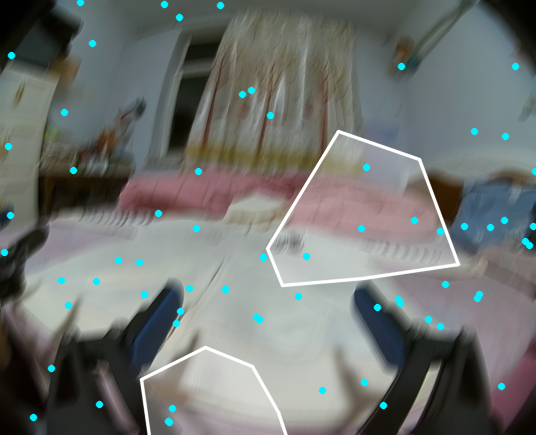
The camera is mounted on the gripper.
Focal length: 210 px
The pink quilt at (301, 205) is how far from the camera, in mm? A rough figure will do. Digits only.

867

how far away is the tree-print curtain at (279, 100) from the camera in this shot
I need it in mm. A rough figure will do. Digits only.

1323

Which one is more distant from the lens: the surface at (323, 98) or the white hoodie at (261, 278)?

surface at (323, 98)

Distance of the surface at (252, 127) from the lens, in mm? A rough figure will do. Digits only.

1442

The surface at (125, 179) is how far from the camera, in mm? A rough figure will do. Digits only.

1430

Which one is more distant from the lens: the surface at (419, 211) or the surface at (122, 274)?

surface at (419, 211)

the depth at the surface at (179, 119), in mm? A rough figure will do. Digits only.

1624

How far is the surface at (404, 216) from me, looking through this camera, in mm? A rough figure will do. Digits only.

825

